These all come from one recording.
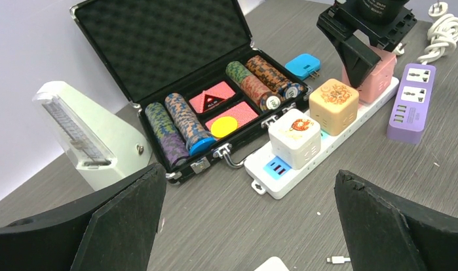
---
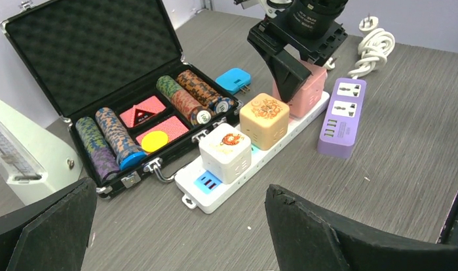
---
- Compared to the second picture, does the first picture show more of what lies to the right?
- No
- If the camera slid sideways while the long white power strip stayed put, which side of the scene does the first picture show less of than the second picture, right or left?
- Right
